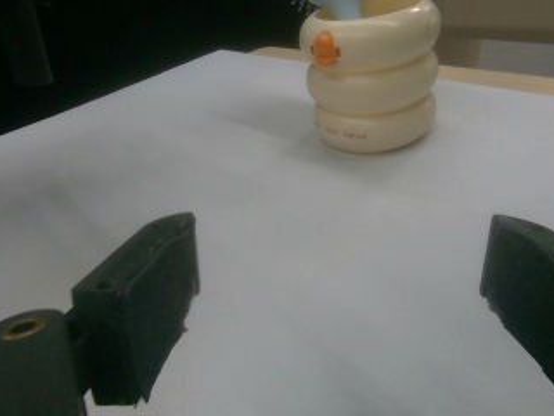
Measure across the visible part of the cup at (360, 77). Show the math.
Physical size ≈ 9.6 cm
Opposite edges: (307, 77), (435, 77)
Size in pixels = 435 - 307 = 128 px
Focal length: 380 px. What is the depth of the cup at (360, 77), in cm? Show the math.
Distance = focal length · physical size / size in pixels = 380 · 9.6 / 128 = 28.5 cm
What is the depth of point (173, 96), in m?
0.481
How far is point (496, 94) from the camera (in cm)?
35.3
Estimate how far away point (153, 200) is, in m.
0.297
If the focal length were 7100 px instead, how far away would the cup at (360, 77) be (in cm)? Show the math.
Distance = focal length · physical size / size in pixels = 7100 · 9.6 / 128 = 532.5 cm
